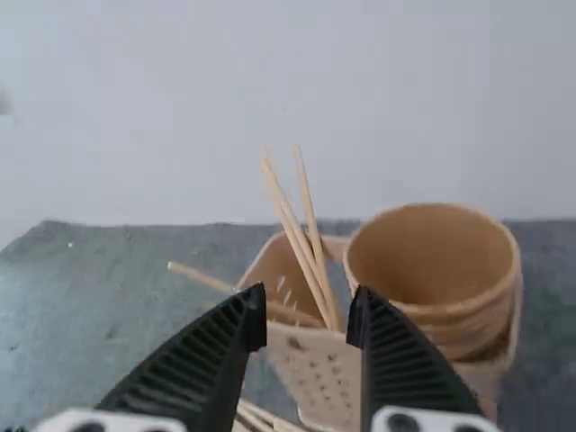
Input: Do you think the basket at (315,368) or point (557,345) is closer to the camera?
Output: the basket at (315,368)
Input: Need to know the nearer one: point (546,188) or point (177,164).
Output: point (546,188)
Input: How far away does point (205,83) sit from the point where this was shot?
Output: about 44.2 centimeters
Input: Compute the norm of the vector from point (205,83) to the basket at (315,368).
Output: about 31.9 centimeters
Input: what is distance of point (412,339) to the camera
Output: about 9.7 centimeters
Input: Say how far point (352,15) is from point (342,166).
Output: about 16.4 centimeters
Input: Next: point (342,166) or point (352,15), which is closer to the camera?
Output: point (352,15)
